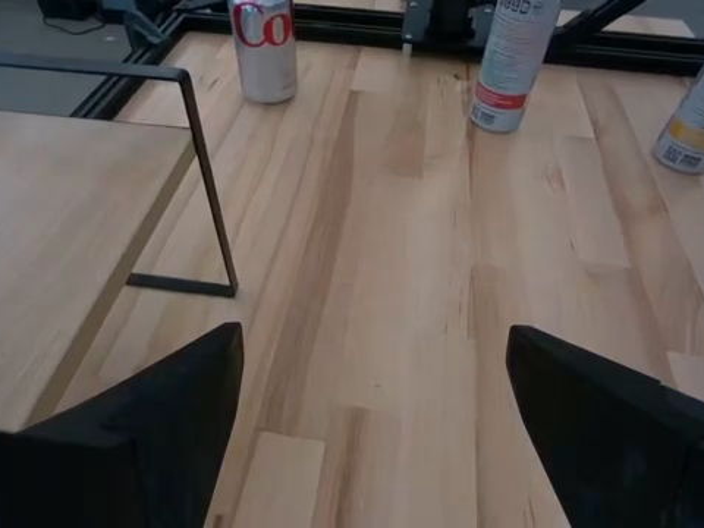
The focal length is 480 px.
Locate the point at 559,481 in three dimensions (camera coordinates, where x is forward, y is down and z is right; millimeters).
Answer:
(88, 41, 39)

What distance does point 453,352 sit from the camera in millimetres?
340

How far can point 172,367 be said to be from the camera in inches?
3.12

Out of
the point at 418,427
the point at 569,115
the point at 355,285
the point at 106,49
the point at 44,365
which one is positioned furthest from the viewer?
the point at 106,49

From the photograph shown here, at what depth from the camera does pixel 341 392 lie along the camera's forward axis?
31.7cm

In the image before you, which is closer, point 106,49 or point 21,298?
point 21,298

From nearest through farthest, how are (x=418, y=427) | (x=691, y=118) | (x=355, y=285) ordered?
(x=418, y=427) → (x=355, y=285) → (x=691, y=118)

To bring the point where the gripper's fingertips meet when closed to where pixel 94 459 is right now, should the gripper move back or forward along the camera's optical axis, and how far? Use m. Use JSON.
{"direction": "back", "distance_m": 0.059}

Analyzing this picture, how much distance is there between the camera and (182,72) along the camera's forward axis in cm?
23.1

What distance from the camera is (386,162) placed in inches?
18.94

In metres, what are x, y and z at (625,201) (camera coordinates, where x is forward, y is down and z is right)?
(0.455, -0.059, 0.261)

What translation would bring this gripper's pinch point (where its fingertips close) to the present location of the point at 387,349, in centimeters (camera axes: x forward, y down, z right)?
(23.0, 4.1, 1.7)

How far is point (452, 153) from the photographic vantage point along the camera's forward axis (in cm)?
49.4

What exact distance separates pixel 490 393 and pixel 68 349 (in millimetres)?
255

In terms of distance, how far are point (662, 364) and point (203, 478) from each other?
1.184 feet

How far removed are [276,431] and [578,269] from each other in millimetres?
275

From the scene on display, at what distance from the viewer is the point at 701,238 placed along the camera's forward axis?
0.43 metres

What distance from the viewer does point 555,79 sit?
0.60 meters

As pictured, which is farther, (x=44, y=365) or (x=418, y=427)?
(x=418, y=427)

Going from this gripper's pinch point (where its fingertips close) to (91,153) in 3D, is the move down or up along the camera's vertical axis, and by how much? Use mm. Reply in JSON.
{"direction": "up", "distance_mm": 77}

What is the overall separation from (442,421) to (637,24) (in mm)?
727

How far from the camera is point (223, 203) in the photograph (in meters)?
0.43

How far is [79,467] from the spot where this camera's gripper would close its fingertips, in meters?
0.07

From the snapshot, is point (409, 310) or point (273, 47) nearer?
point (409, 310)

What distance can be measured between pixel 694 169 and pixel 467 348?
0.33m

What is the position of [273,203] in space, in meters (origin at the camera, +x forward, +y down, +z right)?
(0.436, -0.056, -0.072)

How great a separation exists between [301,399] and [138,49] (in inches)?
20.30
